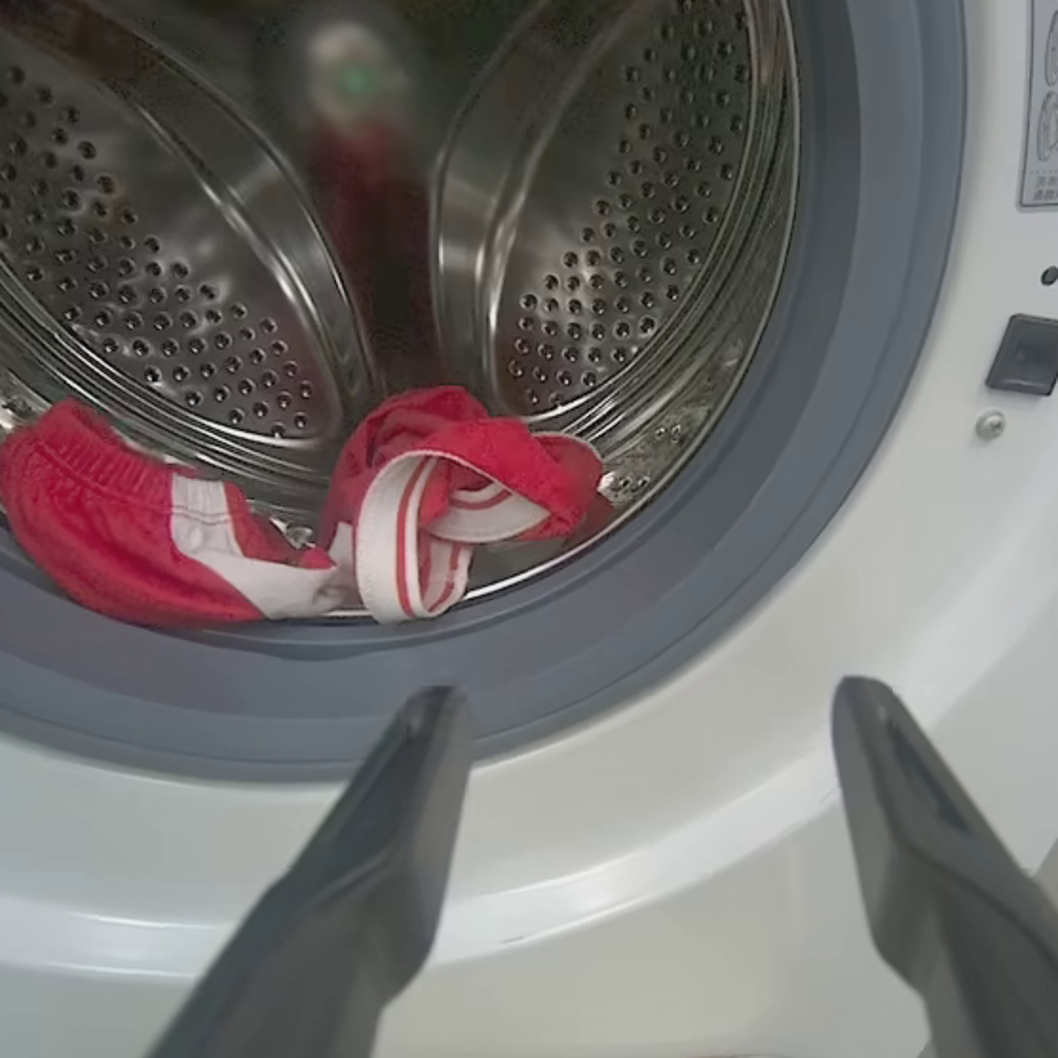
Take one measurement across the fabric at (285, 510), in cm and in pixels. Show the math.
Physical span ≈ 19.2 cm
Edges: (10, 521), (592, 498)
Span in pixels = √((592 − 10)² + (521 − 498)²) = 582 px
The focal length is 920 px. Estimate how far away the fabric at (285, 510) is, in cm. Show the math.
Depth = focal length × physical span ÷ span in pixels = 920 × 19.2 ÷ 582 = 30.4 cm
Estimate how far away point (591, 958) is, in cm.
35.8
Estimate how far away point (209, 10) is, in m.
0.412
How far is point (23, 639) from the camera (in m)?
0.265
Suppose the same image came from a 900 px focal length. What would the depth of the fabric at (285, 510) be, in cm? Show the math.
Depth = focal length × physical span ÷ span in pixels = 900 × 19.2 ÷ 582 = 29.7 cm
